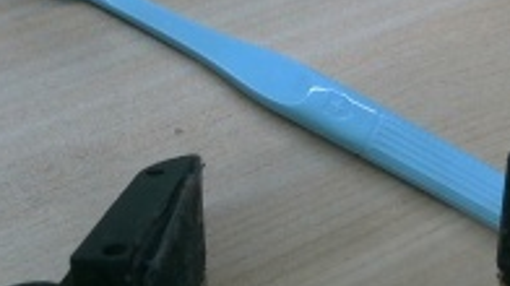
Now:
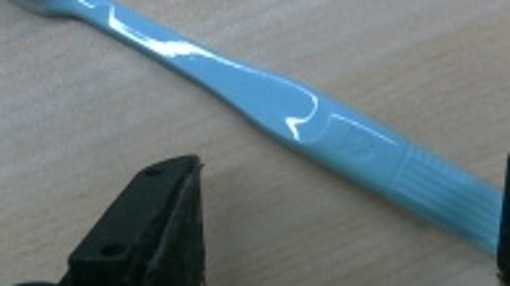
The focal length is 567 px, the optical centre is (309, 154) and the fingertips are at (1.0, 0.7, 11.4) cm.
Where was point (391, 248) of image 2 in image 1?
[372, 207]
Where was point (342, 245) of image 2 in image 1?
[326, 204]
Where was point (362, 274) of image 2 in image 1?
[346, 231]
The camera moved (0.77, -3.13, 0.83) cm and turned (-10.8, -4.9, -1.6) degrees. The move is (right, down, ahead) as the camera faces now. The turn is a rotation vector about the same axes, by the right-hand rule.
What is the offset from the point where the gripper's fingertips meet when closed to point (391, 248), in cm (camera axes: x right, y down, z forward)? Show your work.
Match in image 1: (372, 207)
Lens distortion: small
Corrected for the turn = (372, 207) rotated by (10.8, 4.9, 1.6) degrees = (422, 102)
Disparity in y = 102 − 248 = -146 px
Pixels from centre = 102 − 154 = -52 px
Depth = (focal length × move down − pixels from centre × move ahead) ÷ disparity = (567 × (-3.13) − (-52) × 0.83) ÷ (-146) = (-1774.71 − (-43.16)) ÷ (-146) = -1731.55 ÷ (-146) = 11.9 cm
Right of the camera = (x − centre x) × depth ÷ focal length = (391 − 309) × 11.9 ÷ 567 = 1.7 cm
Down from the camera = (y − centre y) × depth ÷ focal length = (248 − 154) × 11.9 ÷ 567 = 2.0 cm
Offset = (right, down, depth) − fingertips = (1.7, 2.0, 11.9) − (1.0, 0.7, 11.4) = (0.7, 1.3, 0.5) cm
Between the fingers? maybe
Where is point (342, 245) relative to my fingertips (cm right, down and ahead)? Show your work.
Match in image 1: (326, 204)
Lens distortion: small
Corrected for the turn = (326, 204) rotated by (10.8, 4.9, 1.6) degrees = (375, 98)
Disparity in y = 98 − 245 = -147 px
Pixels from centre = 98 − 154 = -56 px
Depth = (focal length × move down − pixels from centre × move ahead) ÷ disparity = (567 × (-3.13) − (-56) × 0.83) ÷ (-147) = (-1774.71 − (-46.48)) ÷ (-147) = -1728.23 ÷ (-147) = 11.8 cm
Right of the camera = (x − centre x) × depth ÷ focal length = (342 − 309) × 11.8 ÷ 567 = 0.7 cm
Down from the camera = (y − centre y) × depth ÷ focal length = (245 − 154) × 11.8 ÷ 567 = 1.9 cm
Offset = (right, down, depth) − fingertips = (0.7, 1.9, 11.8) − (1.0, 0.7, 11.4) = (-0.3, 1.2, 0.4) cm
Between the fingers? maybe
